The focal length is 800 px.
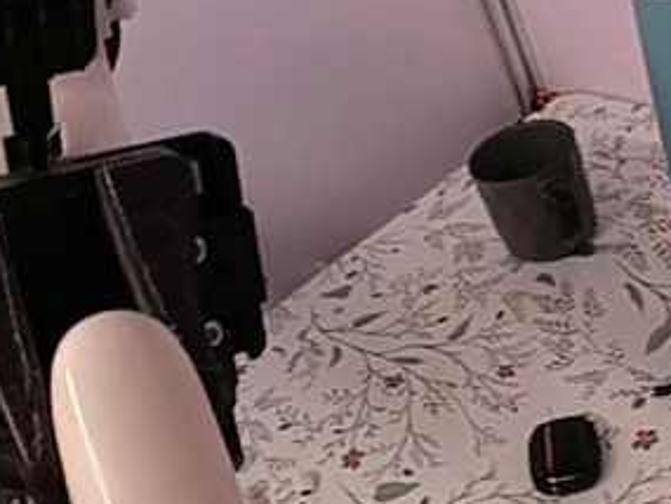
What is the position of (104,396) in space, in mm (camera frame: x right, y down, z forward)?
(-31, 20, 105)

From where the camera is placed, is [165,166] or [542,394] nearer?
[165,166]

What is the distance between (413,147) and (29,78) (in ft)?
2.392

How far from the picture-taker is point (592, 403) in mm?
504

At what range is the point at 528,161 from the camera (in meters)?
0.651

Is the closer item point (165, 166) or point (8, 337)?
point (8, 337)

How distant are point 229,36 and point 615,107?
0.399m

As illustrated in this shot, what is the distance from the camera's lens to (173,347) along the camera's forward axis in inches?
4.52

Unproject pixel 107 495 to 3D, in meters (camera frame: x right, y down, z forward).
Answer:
(-0.030, 0.032, 0.099)

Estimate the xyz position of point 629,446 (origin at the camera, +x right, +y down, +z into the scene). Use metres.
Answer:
(0.179, 0.121, 0.462)

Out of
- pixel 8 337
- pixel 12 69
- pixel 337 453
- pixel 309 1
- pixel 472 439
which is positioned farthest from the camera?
pixel 309 1

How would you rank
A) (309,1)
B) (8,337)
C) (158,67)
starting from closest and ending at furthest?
(8,337) → (158,67) → (309,1)

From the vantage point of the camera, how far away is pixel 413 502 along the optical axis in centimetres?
50.7

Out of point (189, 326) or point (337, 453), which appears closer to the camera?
point (189, 326)

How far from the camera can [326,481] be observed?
55.5cm

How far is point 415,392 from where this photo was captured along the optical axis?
1.936 ft

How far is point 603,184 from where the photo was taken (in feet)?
2.255

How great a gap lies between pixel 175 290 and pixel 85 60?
5.8 cm

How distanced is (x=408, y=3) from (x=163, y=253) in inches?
28.38

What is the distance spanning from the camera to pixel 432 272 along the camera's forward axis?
27.66 inches

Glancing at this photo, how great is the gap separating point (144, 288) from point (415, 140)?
74.6 cm

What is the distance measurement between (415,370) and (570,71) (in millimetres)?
422

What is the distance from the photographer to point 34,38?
16.3cm
